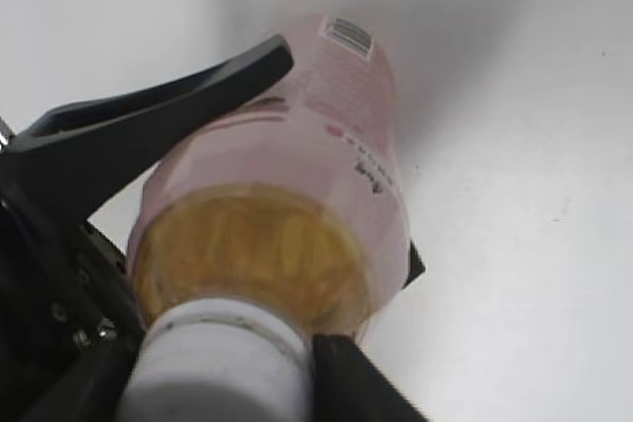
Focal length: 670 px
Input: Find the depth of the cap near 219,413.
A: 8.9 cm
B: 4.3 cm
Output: A
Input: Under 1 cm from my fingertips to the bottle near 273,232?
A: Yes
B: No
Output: B
